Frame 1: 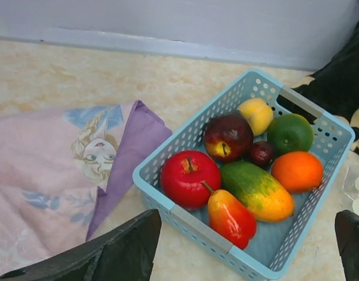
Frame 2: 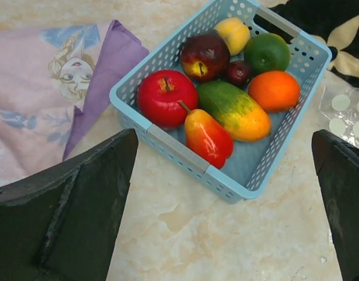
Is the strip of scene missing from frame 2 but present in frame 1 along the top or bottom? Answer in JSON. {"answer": "top"}
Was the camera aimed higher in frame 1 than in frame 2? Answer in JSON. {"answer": "yes"}
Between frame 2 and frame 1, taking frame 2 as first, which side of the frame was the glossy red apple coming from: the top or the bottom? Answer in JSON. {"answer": "the top"}
